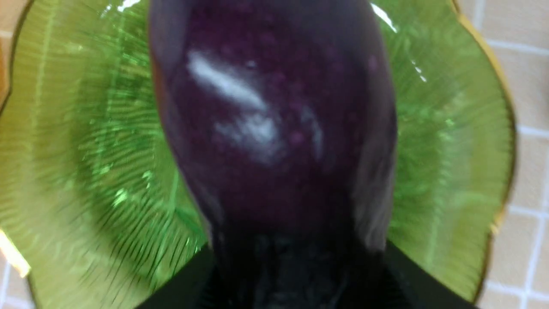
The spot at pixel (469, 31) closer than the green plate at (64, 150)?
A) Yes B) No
A
